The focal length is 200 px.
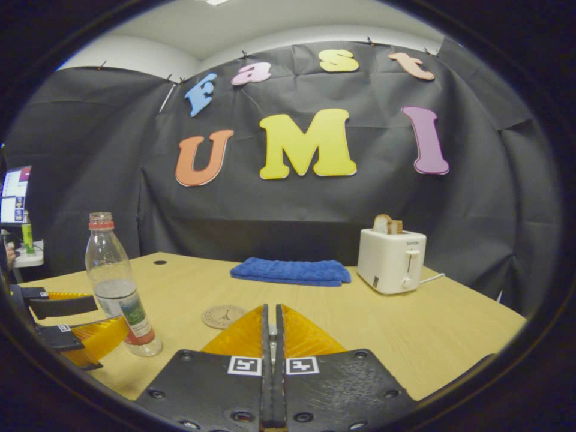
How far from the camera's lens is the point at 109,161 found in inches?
29.37

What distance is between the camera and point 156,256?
750mm

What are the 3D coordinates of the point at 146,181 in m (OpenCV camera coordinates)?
(-0.742, -0.233, 0.847)

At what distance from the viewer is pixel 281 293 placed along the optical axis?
45.9cm

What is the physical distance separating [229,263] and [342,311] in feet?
1.692

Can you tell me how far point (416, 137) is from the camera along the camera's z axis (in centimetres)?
56.5

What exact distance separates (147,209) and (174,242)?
25.7 centimetres

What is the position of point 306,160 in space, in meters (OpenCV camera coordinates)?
(0.074, -0.238, 0.718)

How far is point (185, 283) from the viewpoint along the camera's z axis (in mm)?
473

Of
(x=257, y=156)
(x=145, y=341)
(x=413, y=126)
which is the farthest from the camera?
(x=257, y=156)

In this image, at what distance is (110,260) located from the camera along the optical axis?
14.6 centimetres

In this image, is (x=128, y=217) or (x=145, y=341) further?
(x=128, y=217)

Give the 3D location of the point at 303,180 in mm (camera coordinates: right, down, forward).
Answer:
(61, -149, 726)

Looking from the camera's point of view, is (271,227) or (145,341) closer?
(145,341)

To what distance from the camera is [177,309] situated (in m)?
0.319

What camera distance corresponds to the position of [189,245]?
0.851m

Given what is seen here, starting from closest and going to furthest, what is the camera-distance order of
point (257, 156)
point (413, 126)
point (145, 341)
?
point (145, 341) → point (413, 126) → point (257, 156)

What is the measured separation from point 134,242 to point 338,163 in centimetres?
111.6

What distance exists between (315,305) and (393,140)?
2.174ft

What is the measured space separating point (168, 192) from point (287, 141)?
61.9 centimetres

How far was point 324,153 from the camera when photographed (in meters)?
0.695

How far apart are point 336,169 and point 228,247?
55.9cm

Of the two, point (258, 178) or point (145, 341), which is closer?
point (145, 341)
